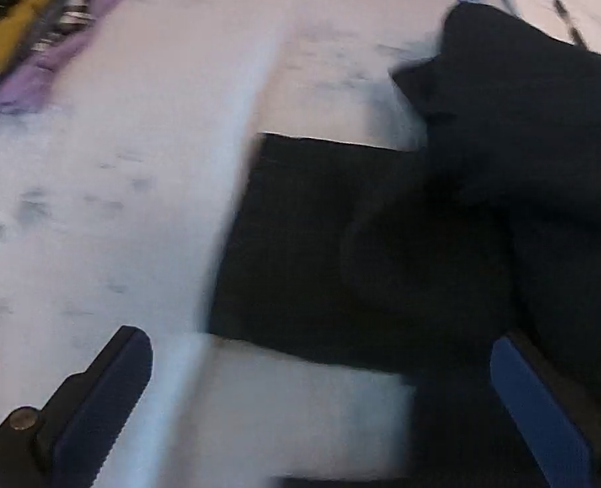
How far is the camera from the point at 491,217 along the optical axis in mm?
226

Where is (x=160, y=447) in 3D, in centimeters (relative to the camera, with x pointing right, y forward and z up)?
(-7.1, 18.2, -10.3)

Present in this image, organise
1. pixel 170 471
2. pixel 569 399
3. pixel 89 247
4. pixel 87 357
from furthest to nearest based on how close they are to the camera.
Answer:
pixel 89 247 → pixel 87 357 → pixel 170 471 → pixel 569 399

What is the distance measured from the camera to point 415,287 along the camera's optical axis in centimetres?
21.2

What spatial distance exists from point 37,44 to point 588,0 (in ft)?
2.571

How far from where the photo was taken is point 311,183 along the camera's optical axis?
0.259m

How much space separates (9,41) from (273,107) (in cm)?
23.2

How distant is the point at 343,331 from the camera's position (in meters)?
0.216

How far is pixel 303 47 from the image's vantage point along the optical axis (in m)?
0.326

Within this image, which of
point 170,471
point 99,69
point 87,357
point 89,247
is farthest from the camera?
point 99,69

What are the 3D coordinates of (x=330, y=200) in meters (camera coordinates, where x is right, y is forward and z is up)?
(0.019, 0.254, 0.027)

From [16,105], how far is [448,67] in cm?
33.4

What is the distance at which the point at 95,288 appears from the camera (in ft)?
0.719

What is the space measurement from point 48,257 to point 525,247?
0.281 meters

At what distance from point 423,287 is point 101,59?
0.322 meters

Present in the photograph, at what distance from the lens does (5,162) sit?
0.255 meters

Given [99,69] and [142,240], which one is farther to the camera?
[99,69]

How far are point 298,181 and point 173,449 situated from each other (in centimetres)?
17.4

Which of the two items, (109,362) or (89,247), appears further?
(89,247)

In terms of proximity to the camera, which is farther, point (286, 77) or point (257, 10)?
point (257, 10)

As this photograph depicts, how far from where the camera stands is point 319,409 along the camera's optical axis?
0.198 meters

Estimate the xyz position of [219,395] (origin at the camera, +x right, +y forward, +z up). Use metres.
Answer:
(-0.042, 0.198, -0.077)

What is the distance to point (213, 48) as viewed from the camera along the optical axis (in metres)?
0.319
